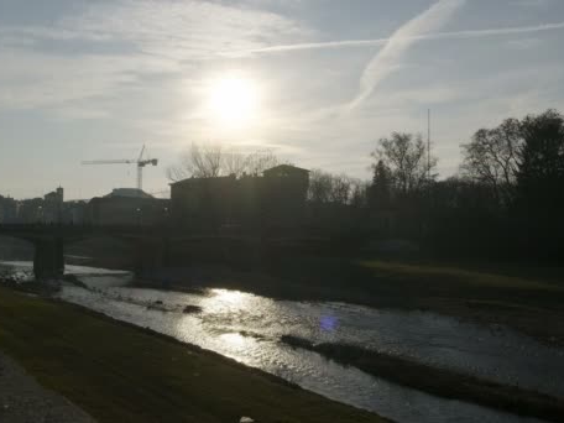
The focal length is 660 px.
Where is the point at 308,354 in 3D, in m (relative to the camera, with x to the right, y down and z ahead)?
(1.12, 6.01, 27.89)

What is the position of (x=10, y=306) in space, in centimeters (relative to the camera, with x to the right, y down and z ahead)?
(-1305, 455, 3187)

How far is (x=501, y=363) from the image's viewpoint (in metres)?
26.2

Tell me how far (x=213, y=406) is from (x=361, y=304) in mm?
30020

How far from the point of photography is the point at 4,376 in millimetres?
16346

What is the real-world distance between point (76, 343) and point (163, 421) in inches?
403

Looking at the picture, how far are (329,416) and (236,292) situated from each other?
135 ft

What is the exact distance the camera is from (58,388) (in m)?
15.6

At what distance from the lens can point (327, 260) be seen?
68.8 metres

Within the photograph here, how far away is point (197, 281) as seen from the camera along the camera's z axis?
66609mm

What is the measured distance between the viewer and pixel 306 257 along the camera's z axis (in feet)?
238

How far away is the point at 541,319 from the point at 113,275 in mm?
50124

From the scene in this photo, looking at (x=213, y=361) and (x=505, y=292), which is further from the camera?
(x=505, y=292)

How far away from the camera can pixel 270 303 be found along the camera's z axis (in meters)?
47.8

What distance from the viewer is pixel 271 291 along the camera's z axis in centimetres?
5647

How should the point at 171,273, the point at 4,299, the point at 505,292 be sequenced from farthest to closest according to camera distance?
the point at 171,273, the point at 505,292, the point at 4,299

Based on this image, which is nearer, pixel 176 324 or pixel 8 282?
pixel 176 324

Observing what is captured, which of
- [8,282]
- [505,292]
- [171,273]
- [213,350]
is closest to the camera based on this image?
[213,350]

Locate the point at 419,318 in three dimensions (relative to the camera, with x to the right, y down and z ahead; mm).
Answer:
(7984, 6196, 38421)

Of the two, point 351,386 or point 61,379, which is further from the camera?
point 351,386

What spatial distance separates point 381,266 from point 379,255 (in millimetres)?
12481

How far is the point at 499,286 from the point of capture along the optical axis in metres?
44.8

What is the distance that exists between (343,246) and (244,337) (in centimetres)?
4643
